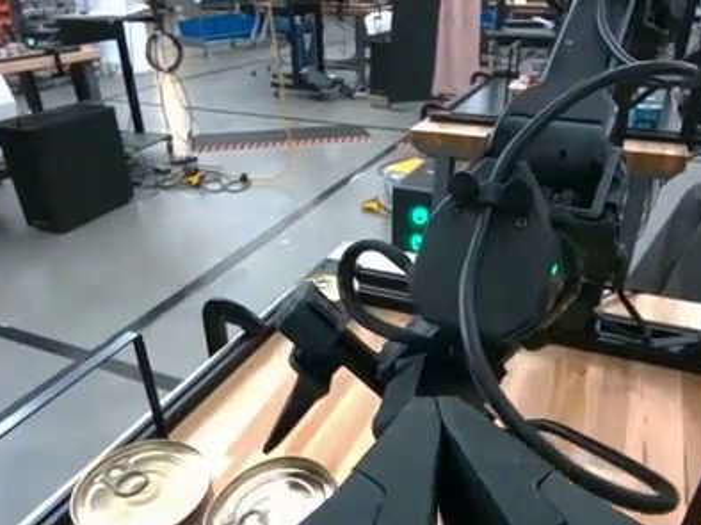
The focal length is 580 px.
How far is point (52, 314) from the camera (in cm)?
260.5
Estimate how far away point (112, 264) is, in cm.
303.8
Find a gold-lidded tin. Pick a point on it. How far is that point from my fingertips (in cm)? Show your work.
Where the fingertips would meet: at (441, 425), depth ≈ 11.0 cm
Gold-lidded tin: at (141, 492), depth ≈ 37.0 cm
Forward = object depth - fingertip depth = 37.0 - 11.0 = 26.0 cm
Right of the fingertips ≈ -16.9 cm
Down from the fingertips ≈ 8.9 cm
Total distance = sqrt(forward^2 + right^2 + down^2) = sqrt(26.0^2 + (-16.9)^2 + 8.9^2) = 32.3 cm
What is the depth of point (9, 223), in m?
3.492
